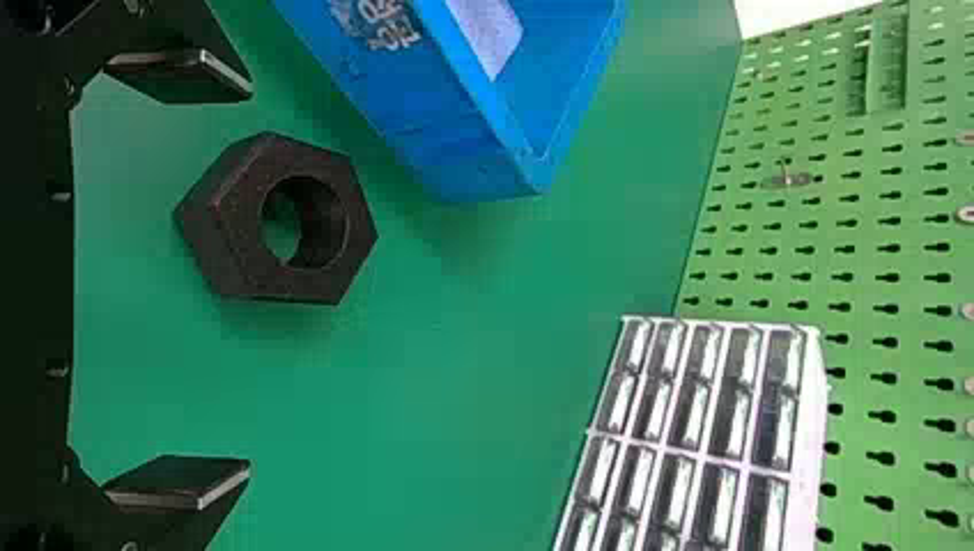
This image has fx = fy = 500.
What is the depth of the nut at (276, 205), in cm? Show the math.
Physical size: about 8.4 cm
Edge pixels: (270, 300), (282, 135)
Apparent size = sqrt((282 - 270)^2 + (300 - 135)^2) = 165 px
Depth = focal length * physical size / apparent size = 500 * 8.4 / 165 = 25.5 cm
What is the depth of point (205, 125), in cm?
27.3
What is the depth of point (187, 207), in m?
0.24
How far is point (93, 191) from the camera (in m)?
0.23
